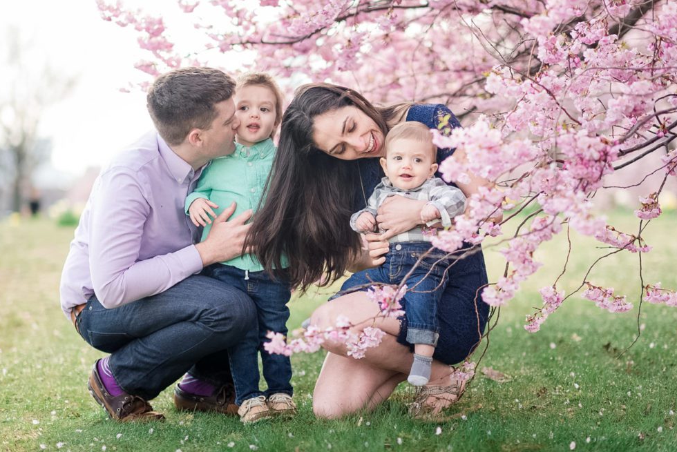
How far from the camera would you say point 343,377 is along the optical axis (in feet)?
10.5

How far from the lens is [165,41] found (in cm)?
437

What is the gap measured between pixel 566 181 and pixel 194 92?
5.79 ft

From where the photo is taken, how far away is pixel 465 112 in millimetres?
4616

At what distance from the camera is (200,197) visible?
3304 mm

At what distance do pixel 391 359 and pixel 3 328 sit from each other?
4602mm

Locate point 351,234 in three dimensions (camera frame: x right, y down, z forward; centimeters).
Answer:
(7, 4, 347)

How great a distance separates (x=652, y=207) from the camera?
3.12 metres

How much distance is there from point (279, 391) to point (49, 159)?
2396 centimetres

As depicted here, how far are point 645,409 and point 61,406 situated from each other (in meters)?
2.99

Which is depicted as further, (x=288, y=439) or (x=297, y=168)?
(x=297, y=168)

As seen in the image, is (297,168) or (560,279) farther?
(560,279)

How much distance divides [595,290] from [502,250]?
1.00 m

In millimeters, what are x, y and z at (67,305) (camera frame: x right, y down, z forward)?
(-1355, 397, 3447)

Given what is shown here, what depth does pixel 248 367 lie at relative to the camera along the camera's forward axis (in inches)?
129

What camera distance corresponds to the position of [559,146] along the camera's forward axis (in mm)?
2440

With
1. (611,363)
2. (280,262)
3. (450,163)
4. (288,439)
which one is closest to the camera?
(450,163)

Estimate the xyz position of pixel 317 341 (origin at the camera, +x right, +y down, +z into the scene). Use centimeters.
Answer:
(-7, 41, 245)

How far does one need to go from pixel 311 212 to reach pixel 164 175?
0.73m

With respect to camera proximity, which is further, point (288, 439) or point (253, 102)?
point (253, 102)

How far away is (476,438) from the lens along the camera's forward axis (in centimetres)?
260

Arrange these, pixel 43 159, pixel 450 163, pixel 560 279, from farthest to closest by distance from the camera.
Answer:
pixel 43 159
pixel 560 279
pixel 450 163

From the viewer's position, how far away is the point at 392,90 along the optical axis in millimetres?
5279
